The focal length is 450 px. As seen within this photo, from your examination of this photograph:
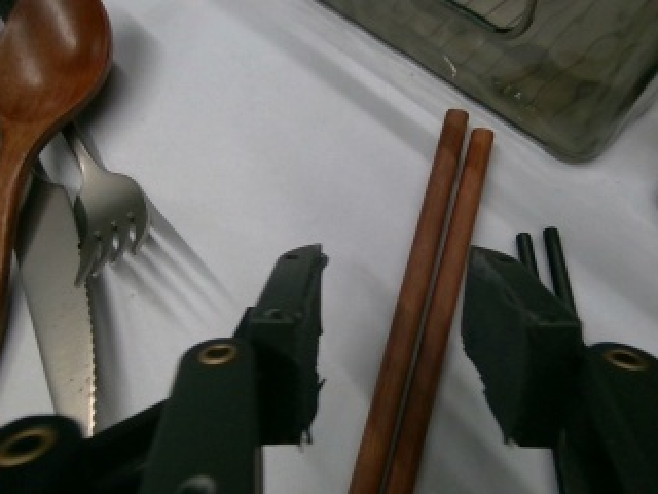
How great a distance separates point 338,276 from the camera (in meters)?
0.134

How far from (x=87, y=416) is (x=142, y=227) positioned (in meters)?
0.058

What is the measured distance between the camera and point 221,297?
0.135 metres

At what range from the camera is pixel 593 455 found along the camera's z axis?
5.9 centimetres

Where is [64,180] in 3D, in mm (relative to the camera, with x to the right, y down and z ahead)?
(-94, -24, 162)

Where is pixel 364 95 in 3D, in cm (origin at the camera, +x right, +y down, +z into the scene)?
(1.3, -5.6, 16.5)

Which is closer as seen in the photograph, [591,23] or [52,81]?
[591,23]

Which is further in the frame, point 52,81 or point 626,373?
point 52,81

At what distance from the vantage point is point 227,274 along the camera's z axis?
0.454 feet

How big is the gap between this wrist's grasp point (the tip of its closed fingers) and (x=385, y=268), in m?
0.021

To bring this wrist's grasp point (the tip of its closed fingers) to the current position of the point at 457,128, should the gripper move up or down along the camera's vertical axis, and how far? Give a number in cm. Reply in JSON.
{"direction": "up", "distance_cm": 4.8}

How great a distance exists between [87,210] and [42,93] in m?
0.046

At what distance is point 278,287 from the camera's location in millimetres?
82

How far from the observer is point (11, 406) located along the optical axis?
0.417 feet

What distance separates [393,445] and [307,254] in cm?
5.5

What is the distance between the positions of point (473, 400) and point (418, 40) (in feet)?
0.399

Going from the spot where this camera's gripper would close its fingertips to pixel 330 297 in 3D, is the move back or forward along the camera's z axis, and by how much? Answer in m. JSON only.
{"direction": "forward", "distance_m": 0.019}

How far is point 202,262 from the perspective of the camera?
14.1 cm

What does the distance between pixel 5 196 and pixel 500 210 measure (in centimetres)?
15.5

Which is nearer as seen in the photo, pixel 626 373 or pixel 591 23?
pixel 626 373

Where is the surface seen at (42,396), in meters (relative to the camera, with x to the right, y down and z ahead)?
(-0.080, 0.042, 0.128)

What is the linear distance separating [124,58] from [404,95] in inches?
4.69

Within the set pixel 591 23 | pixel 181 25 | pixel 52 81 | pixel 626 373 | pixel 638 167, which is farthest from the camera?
pixel 181 25

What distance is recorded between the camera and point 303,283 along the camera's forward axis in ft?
0.272

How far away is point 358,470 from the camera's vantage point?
107 millimetres

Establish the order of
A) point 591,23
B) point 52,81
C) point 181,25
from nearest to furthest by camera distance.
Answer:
point 591,23 → point 52,81 → point 181,25

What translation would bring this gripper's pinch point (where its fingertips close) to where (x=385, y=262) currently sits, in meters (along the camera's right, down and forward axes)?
(0.003, -0.004, 0.022)
